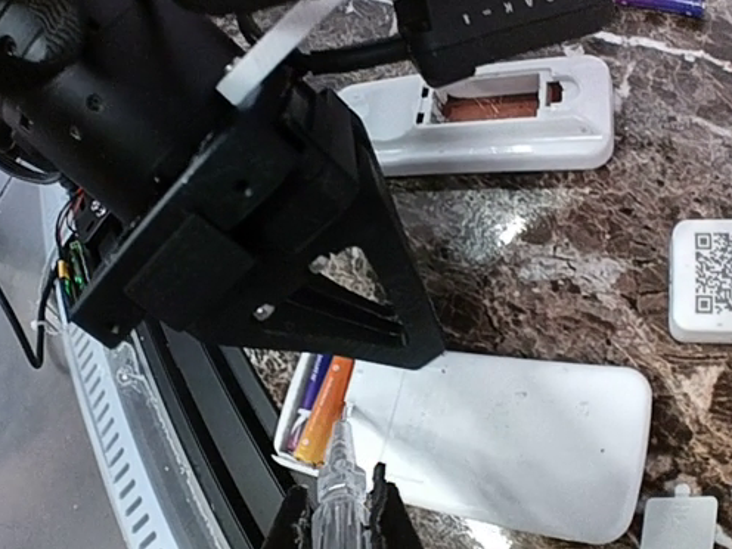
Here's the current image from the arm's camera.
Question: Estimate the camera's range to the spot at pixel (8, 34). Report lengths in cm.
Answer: Roughly 8.1 cm

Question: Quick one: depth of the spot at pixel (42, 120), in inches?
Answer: Roughly 3.8 in

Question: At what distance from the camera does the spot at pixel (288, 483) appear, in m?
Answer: Roughly 0.200 m

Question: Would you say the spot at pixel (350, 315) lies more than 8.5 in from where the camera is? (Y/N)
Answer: N

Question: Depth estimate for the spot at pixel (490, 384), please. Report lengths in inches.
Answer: Roughly 6.1 in

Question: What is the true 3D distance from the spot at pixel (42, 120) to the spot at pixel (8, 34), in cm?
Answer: Roughly 2.2 cm

